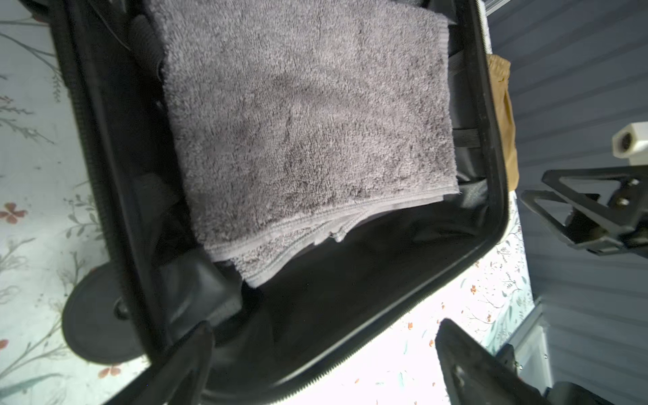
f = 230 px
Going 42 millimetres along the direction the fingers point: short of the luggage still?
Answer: yes
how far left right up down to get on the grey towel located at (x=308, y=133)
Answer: Roughly 11 millimetres left and 49 millimetres up.
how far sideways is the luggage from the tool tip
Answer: From here, 25 millimetres right.
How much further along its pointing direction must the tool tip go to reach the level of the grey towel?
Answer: 138 millimetres from the fingertips.
